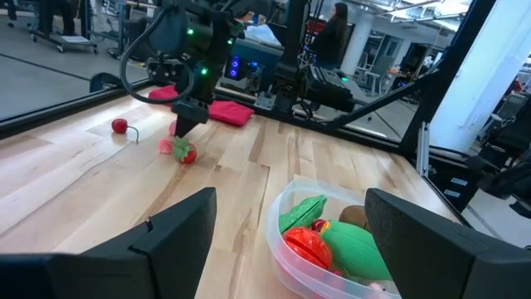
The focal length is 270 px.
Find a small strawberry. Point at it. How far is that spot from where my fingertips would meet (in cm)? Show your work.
Where the fingertips would meet: at (292, 199), depth ≈ 11.0 cm
Small strawberry: at (185, 150), depth ≈ 44.8 cm
Forward = object depth - fingertip depth = 44.8 - 11.0 = 33.8 cm
Right of the fingertips ≈ -14.7 cm
Down from the fingertips ≈ -2.2 cm
Distance = sqrt(forward^2 + right^2 + down^2) = sqrt(33.8^2 + (-14.7)^2 + (-2.2)^2) = 36.9 cm
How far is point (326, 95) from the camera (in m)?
1.143
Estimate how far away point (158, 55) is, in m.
0.408
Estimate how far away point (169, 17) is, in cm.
37.2
